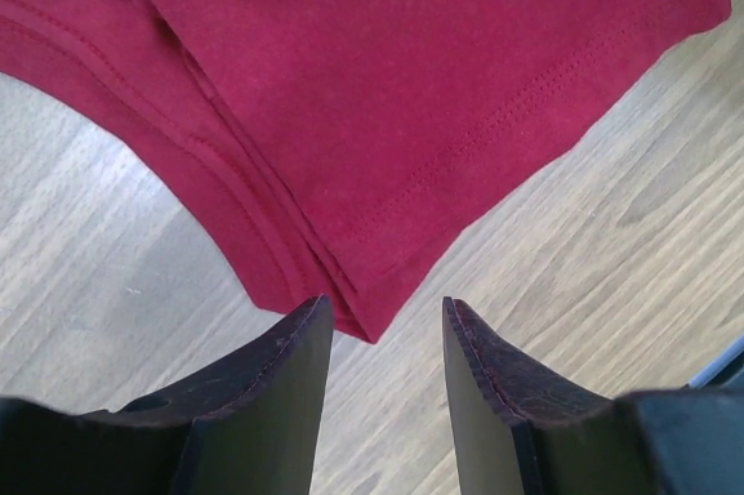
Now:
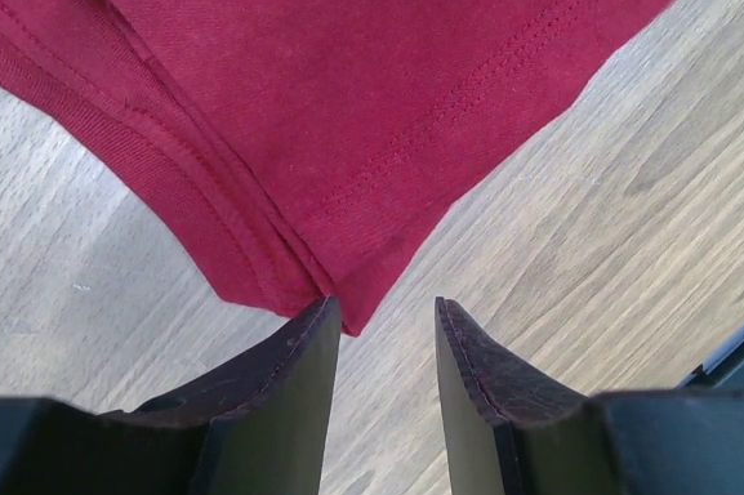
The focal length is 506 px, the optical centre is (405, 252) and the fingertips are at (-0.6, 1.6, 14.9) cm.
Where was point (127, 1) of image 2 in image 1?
[201, 51]
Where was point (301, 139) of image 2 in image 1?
[335, 168]
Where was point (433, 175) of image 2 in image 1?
[449, 204]
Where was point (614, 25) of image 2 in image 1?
[608, 81]
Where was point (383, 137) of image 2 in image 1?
[407, 169]
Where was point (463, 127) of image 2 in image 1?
[477, 162]
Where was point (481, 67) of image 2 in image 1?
[494, 113]
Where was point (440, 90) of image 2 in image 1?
[458, 131]
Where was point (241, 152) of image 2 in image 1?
[284, 178]
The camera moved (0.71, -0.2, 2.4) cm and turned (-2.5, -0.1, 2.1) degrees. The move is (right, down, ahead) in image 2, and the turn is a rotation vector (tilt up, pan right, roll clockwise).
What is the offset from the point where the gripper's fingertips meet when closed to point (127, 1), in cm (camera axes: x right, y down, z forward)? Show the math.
Same point in image 1: (201, 51)
Lens distortion: small
Without the rotation = (201, 51) rotated by (2.5, 0.1, -2.1) degrees = (191, 33)
Parallax in x = 191 - 127 = 64 px
Pixels from centre = 191 - 405 = -214 px
Depth = (focal length · move right - pixels from centre · move ahead) / parallax = (506 · 0.71 - (-214) · 2.4) / 64 = (359.26 - (-513.6)) / 64 = 872.86 / 64 = 13.6 cm
Right of the camera = (x - centre x) · depth / focal length = (127 - 405) · 13.6 / 506 = -7.5 cm
Down from the camera = (y - centre y) · depth / focal length = (1 - 252) · 13.6 / 506 = -6.7 cm
From the fingertips = (right, down, depth) - fingertips = (-7.5, -6.7, 13.6) - (-0.6, 1.6, 14.9) = (-6.9, -8.3, -1.3) cm
Between the fingers? no
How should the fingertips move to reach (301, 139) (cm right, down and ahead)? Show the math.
Same point in image 1: (335, 168)
Lens distortion: small
Without the rotation = (335, 168) rotated by (2.5, 0.1, -2.1) degrees = (332, 148)
Parallax in x = 332 - 301 = 31 px
Pixels from centre = 332 - 405 = -73 px
Depth = (focal length · move right - pixels from centre · move ahead) / parallax = (506 · 0.71 - (-73) · 2.4) / 31 = (359.26 - (-175.2)) / 31 = 534.46 / 31 = 17.2 cm
Right of the camera = (x - centre x) · depth / focal length = (301 - 405) · 17.2 / 506 = -3.5 cm
Down from the camera = (y - centre y) · depth / focal length = (139 - 252) · 17.2 / 506 = -3.8 cm
From the fingertips = (right, down, depth) - fingertips = (-3.5, -3.8, 17.2) - (-0.6, 1.6, 14.9) = (-2.9, -5.4, 2.3) cm
Between the fingers? no
